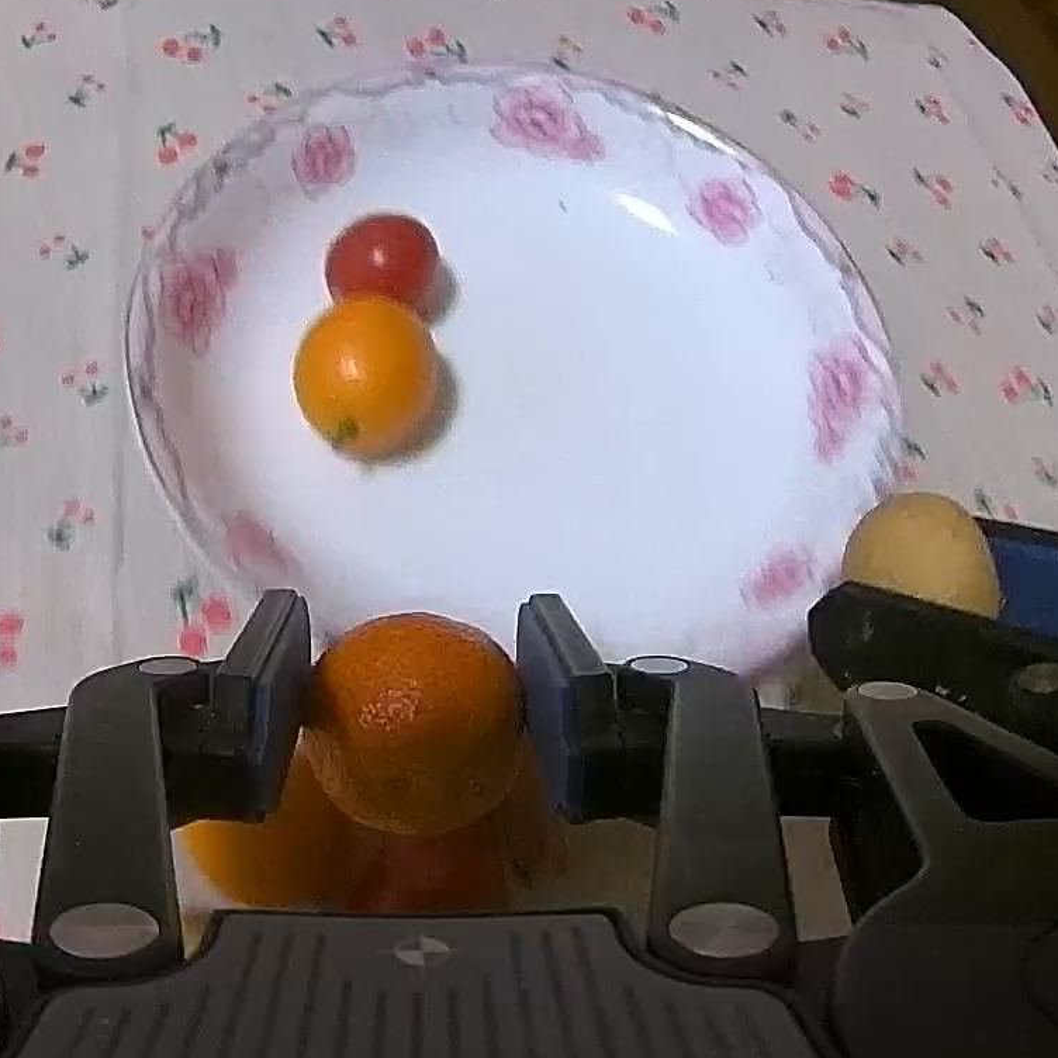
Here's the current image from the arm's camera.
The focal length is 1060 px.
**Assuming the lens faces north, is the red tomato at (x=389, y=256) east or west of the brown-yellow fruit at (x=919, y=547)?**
west

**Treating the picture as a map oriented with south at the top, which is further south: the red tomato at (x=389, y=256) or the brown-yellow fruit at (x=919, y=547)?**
the red tomato

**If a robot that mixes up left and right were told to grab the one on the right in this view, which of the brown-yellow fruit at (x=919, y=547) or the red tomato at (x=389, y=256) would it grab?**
the red tomato

